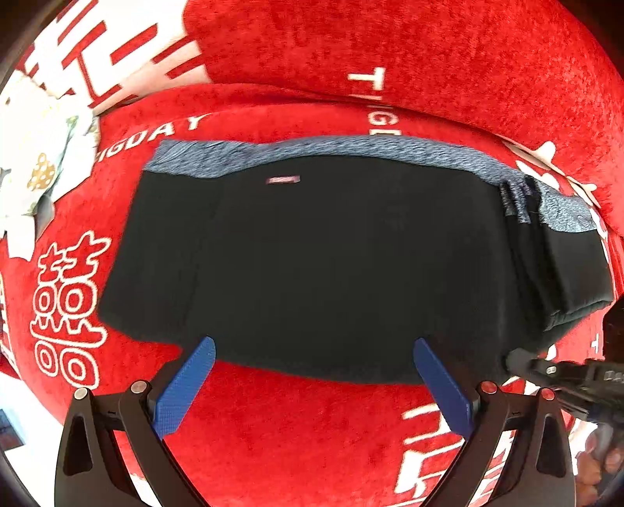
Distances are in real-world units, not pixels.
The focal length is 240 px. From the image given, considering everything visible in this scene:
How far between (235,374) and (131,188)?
0.237m

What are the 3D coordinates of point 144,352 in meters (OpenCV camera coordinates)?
(-0.151, 0.082, 0.176)

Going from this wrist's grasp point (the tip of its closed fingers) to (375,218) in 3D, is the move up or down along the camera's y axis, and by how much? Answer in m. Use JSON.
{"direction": "up", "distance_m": 0.067}

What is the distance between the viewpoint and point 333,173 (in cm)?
17.8

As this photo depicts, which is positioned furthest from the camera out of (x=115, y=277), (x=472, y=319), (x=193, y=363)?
(x=115, y=277)

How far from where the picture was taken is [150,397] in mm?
59

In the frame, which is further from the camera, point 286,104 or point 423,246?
point 286,104

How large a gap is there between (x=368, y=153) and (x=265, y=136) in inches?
4.73

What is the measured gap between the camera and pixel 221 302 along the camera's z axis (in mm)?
164

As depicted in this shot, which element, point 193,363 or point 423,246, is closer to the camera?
point 193,363

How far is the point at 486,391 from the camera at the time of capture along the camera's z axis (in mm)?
57

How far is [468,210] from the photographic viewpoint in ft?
0.526

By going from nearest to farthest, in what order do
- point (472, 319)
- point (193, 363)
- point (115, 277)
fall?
point (193, 363) → point (472, 319) → point (115, 277)

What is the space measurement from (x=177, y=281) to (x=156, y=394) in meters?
0.132

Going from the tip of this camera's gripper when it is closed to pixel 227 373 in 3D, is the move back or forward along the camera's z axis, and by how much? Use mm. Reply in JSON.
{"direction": "forward", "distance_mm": 39}

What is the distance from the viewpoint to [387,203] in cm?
16.7

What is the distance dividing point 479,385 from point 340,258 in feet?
0.379

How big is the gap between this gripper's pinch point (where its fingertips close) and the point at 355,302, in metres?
0.039

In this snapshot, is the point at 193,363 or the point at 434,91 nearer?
the point at 193,363

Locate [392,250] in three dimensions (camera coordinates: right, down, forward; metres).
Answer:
(0.058, -0.009, 0.158)

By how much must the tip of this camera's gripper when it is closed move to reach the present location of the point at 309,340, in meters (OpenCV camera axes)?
(0.002, 0.014, 0.020)

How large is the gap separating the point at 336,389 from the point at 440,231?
13.8 centimetres

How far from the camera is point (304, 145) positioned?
0.611 feet

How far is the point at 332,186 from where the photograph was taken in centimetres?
17.4

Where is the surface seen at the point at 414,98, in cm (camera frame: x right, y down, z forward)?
(11.5, -17.8, 19.7)

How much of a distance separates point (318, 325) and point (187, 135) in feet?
0.852

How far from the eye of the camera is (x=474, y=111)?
188 mm
